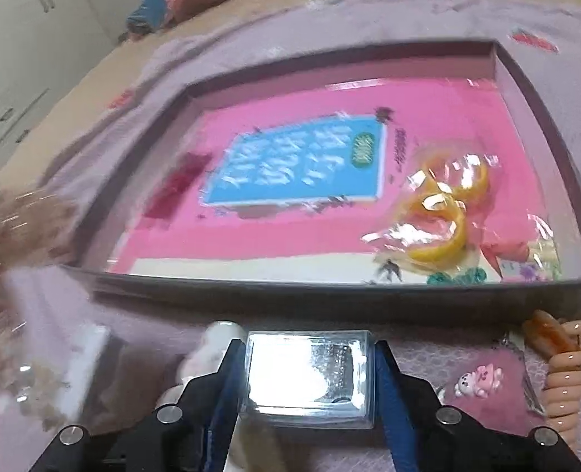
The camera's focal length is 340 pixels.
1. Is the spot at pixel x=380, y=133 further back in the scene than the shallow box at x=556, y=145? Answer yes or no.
yes
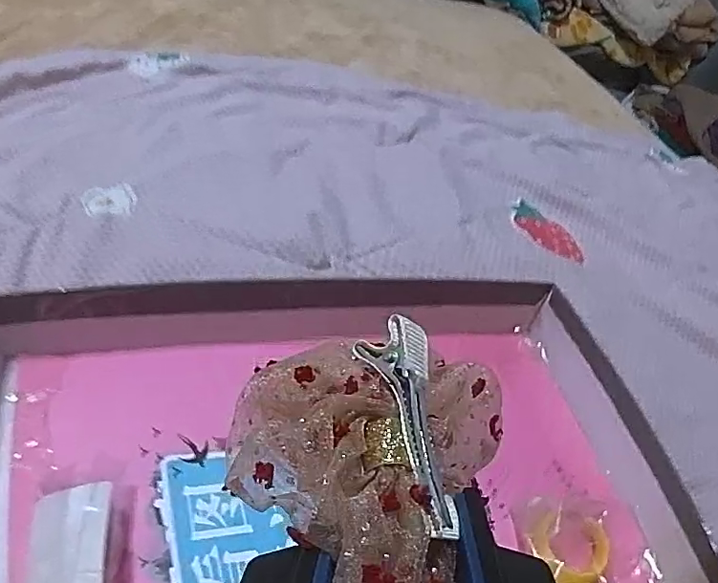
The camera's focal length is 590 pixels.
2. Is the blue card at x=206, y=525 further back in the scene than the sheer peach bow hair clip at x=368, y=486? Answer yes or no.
yes
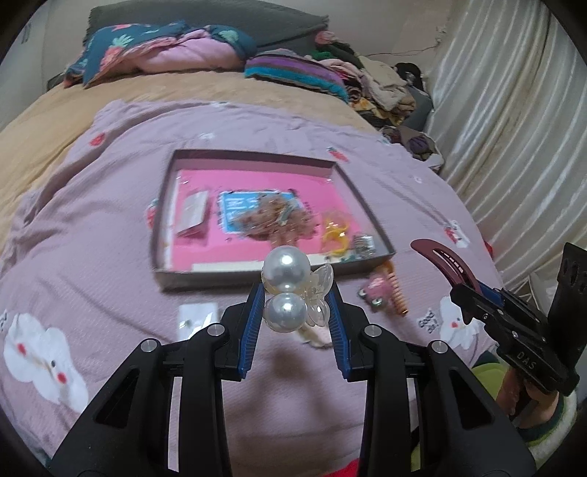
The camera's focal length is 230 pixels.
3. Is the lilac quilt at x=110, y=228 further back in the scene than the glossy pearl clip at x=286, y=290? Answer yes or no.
yes
